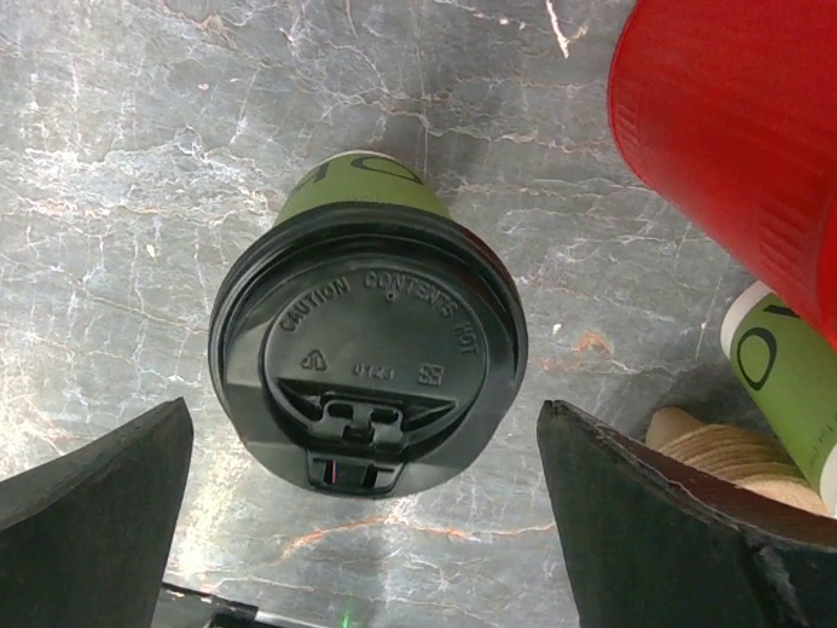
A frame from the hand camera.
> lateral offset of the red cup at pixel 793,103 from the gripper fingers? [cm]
Maybe 9.8 centimeters right.
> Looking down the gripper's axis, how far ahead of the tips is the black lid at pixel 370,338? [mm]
Something like 19 millimeters.
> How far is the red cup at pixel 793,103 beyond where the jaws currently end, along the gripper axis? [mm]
Approximately 49 millimeters.
